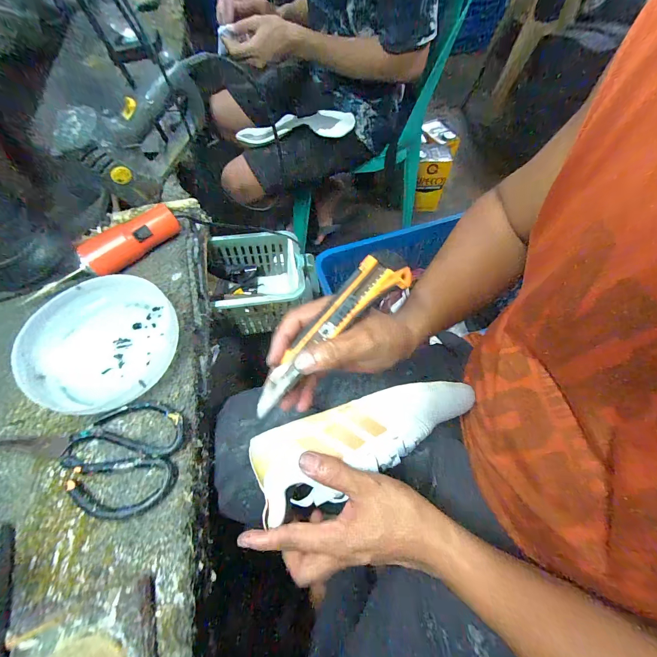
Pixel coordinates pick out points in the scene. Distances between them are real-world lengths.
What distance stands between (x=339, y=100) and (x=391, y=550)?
0.905 m

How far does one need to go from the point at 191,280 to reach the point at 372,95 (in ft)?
2.156

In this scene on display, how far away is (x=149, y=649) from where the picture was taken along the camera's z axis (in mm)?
234

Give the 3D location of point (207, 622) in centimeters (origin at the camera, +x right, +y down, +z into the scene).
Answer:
(-10.5, 25.6, 27.3)

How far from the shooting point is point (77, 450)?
0.299m

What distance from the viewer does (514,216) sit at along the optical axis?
1.118 ft

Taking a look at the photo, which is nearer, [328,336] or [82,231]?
[328,336]

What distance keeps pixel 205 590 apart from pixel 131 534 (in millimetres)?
85

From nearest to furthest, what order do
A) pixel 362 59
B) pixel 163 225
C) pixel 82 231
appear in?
pixel 163 225
pixel 82 231
pixel 362 59

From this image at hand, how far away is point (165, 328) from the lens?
14.26 inches

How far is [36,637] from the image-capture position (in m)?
0.233

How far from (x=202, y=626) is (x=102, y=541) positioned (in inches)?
4.43

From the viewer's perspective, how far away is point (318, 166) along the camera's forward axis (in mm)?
828

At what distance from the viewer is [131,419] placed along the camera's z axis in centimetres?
31.7

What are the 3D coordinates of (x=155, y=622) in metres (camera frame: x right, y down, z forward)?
(-0.135, 0.228, 0.244)

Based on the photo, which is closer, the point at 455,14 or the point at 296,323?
the point at 296,323

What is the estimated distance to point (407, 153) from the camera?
0.898 metres

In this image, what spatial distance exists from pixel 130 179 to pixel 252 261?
22.3cm

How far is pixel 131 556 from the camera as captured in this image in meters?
0.267

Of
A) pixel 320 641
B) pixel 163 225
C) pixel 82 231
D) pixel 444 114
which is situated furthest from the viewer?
pixel 444 114

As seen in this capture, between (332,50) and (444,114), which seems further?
(444,114)

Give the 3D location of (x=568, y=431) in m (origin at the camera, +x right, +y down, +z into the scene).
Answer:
(0.193, 0.082, 0.251)

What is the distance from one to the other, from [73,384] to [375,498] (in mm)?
322
